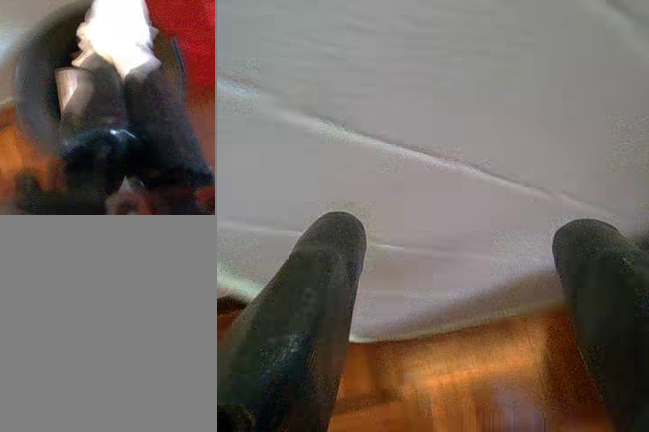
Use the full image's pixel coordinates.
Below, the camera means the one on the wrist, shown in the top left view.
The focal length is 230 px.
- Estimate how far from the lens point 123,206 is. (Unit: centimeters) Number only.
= 7.1
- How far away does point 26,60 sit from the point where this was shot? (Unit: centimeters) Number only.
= 44.3
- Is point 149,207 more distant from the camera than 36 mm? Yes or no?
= Yes.
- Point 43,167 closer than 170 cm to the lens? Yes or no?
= Yes.
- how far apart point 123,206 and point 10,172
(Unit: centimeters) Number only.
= 71.3
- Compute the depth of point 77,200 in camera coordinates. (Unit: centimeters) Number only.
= 7.7
